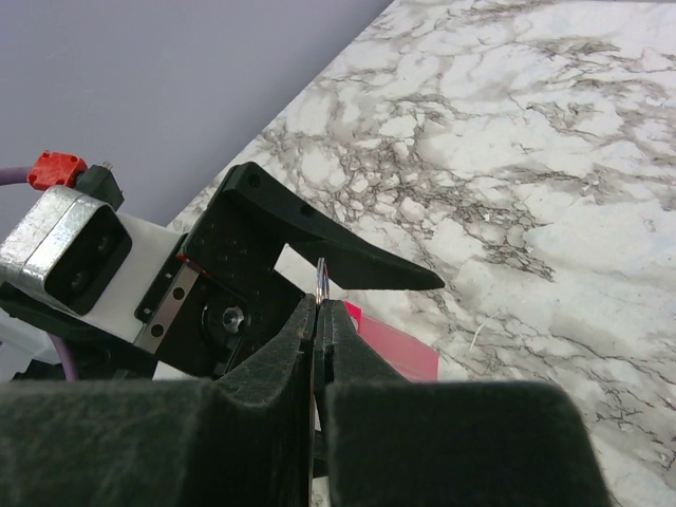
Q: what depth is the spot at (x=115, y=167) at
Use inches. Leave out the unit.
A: 26
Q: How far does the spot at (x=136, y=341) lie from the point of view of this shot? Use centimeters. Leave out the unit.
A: 19
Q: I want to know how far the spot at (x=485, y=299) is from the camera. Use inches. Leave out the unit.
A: 14
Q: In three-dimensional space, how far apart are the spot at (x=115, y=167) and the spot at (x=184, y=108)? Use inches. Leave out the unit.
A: 6
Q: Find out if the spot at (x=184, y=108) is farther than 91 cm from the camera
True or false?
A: false
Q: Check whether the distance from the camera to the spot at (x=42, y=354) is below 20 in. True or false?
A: true
